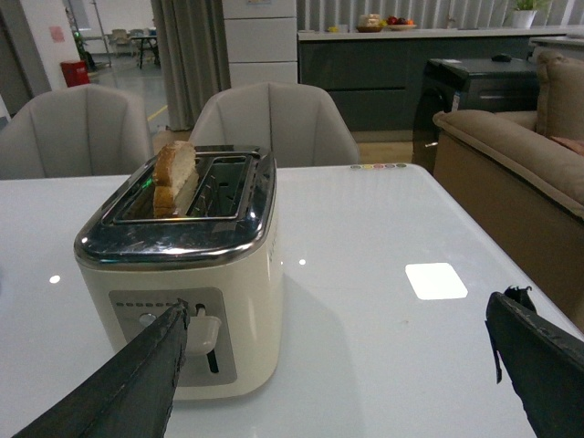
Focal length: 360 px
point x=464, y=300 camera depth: 0.479m
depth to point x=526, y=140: 1.228m
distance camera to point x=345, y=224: 0.652m
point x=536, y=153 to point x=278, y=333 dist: 1.163m
